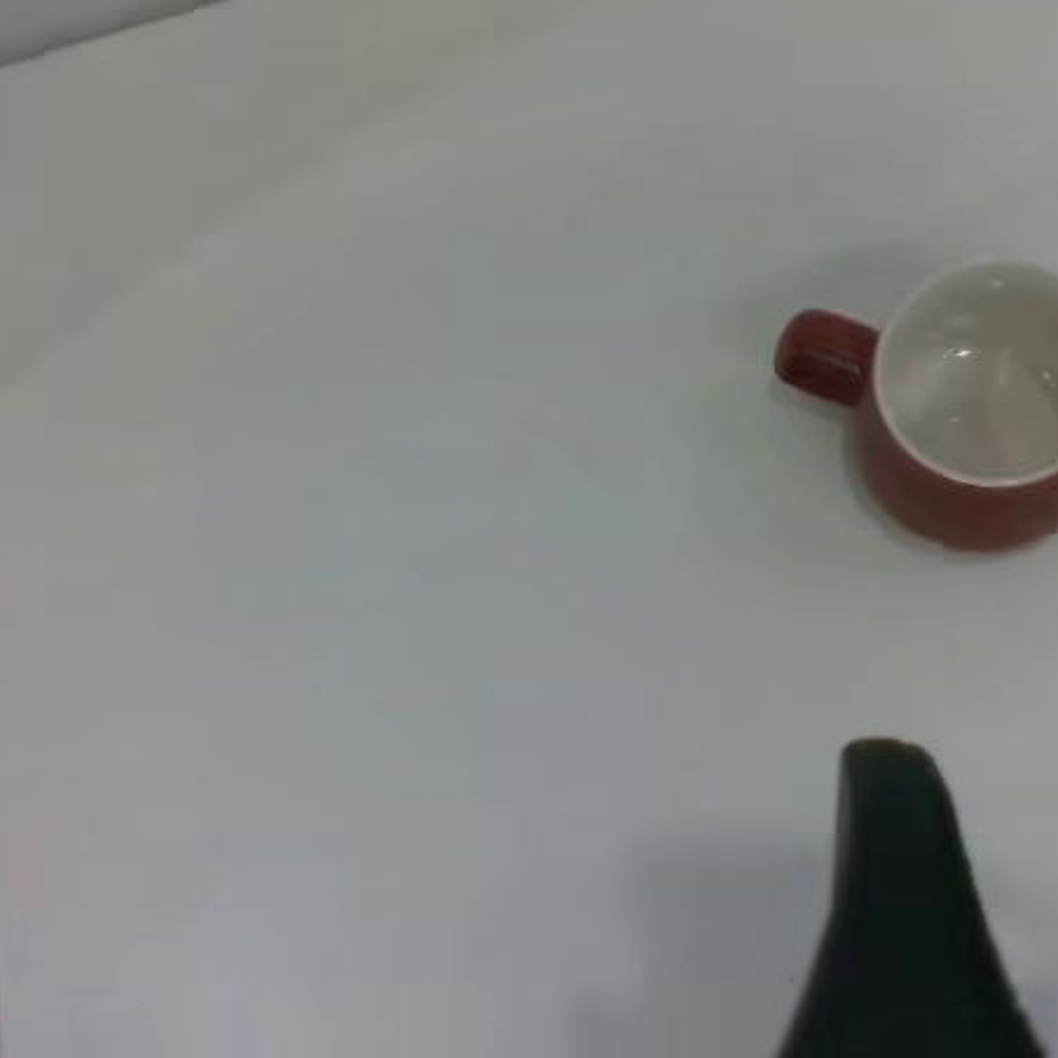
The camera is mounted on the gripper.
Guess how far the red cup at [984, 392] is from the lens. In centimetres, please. About 52.0 centimetres.
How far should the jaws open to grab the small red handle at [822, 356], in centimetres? About 3.4 centimetres.
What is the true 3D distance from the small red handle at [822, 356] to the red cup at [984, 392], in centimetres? About 6.3 centimetres.
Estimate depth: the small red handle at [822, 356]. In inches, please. About 19.8 inches.
